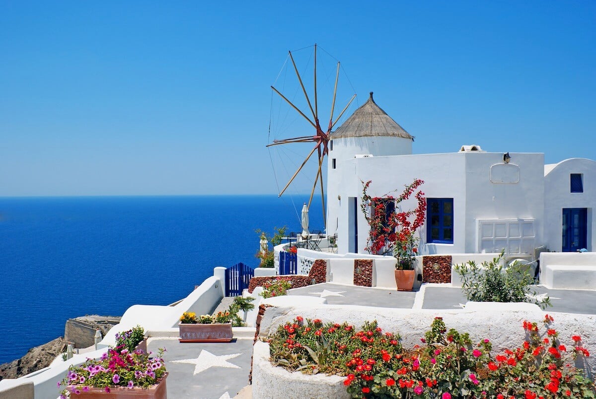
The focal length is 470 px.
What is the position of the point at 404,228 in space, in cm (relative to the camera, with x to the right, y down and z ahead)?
(383, 103, 1692)

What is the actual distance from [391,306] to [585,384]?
6126mm

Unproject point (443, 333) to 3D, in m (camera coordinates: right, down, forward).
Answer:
(1.92, 1.78, 6.23)

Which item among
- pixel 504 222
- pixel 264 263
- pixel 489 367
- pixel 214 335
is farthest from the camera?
pixel 264 263

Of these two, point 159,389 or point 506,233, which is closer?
point 159,389

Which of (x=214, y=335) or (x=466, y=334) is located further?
(x=214, y=335)

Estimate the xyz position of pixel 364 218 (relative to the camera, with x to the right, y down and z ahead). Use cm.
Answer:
(263, 75, 1853)

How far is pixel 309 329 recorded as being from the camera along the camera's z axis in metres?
6.76

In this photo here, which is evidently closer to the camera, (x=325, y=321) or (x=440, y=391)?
(x=440, y=391)

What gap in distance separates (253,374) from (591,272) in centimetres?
989

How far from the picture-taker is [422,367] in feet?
19.1

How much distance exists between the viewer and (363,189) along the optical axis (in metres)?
18.3

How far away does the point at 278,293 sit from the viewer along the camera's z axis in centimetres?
1223

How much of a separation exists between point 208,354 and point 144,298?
43.2m

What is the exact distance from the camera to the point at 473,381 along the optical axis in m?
5.52

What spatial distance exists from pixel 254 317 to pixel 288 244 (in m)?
12.1

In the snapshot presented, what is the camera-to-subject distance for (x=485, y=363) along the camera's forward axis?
5.89 meters

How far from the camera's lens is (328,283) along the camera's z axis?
15086 millimetres

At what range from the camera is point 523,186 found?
16.2m

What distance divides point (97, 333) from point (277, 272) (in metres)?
9.69

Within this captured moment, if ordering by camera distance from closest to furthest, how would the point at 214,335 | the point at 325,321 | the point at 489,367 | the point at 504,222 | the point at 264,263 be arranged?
the point at 489,367
the point at 325,321
the point at 214,335
the point at 504,222
the point at 264,263

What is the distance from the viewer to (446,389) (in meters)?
5.55

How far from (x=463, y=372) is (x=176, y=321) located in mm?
8294
